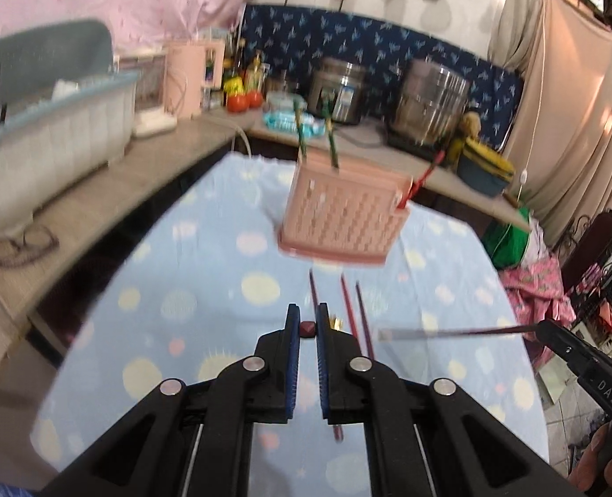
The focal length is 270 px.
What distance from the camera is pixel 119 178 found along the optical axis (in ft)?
1.323

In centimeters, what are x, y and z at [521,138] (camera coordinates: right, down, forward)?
(103.4, -52.1, 91.8)

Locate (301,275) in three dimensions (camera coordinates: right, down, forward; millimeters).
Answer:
(-6, 39, 394)

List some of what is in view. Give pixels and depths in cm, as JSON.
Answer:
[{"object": "dark red chopstick", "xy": [449, 332], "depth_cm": 36.7}]

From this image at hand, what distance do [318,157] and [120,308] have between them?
34.4 centimetres

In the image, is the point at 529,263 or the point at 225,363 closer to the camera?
the point at 225,363

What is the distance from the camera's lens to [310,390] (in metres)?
0.269

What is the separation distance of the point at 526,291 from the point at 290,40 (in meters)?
1.578

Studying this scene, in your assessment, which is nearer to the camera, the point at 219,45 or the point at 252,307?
the point at 252,307

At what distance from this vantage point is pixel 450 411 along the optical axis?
0.050 m

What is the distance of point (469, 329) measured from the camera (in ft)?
1.244

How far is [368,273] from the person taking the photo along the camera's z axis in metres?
0.431

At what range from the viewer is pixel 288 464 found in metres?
0.202

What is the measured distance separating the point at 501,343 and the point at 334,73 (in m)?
1.023

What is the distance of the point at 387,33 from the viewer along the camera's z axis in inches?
36.26

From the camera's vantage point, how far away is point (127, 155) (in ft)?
1.548

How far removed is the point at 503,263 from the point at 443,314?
83.5 centimetres

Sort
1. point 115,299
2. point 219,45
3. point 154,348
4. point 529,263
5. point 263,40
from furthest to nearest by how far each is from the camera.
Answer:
point 263,40, point 529,263, point 219,45, point 115,299, point 154,348
